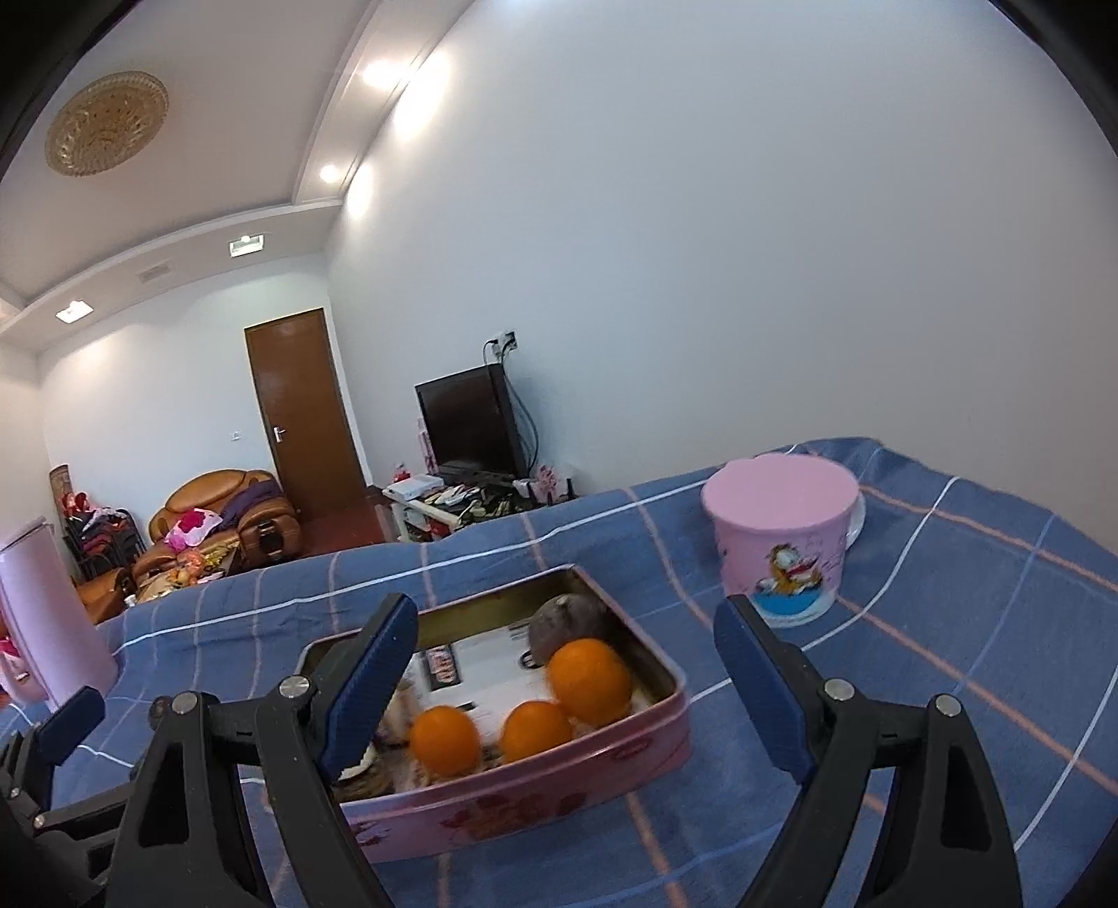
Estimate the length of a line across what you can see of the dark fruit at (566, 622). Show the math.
True size ~ 4.8 cm
Endpoints: (529, 640), (604, 605)
Size in the image = sqrt((604 - 529)**2 + (640 - 605)**2) = 83 px
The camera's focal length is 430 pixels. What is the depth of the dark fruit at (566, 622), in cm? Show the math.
Depth = focal length * true size / size in the image = 430 * 4.8 / 83 = 24.9 cm
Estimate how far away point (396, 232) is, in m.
2.127
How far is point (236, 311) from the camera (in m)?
3.092
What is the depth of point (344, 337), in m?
3.552
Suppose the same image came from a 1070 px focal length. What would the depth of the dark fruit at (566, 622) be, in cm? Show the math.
Depth = focal length * true size / size in the image = 1070 * 4.8 / 83 = 61.9 cm
